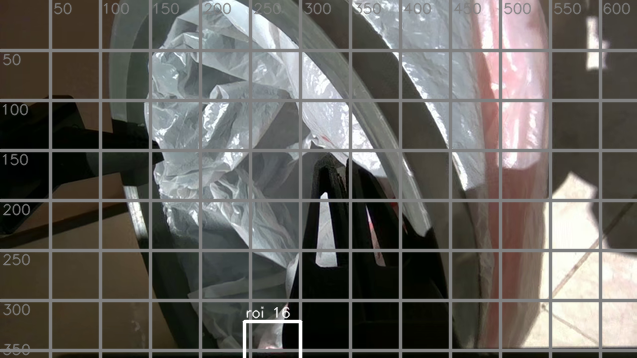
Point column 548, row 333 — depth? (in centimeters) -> Approx. 32.1 cm
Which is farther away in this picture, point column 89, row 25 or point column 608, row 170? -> Point column 89, row 25
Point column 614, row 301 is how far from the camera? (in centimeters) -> Approx. 27.5 cm
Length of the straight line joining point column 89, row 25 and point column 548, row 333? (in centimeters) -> Approx. 72.7 cm
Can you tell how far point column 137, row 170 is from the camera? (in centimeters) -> Approx. 28.6 cm
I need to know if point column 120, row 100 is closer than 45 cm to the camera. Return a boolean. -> True
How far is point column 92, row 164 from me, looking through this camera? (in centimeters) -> Approx. 25.2 cm
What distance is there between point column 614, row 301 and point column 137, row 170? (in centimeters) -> Approx. 43.4 cm
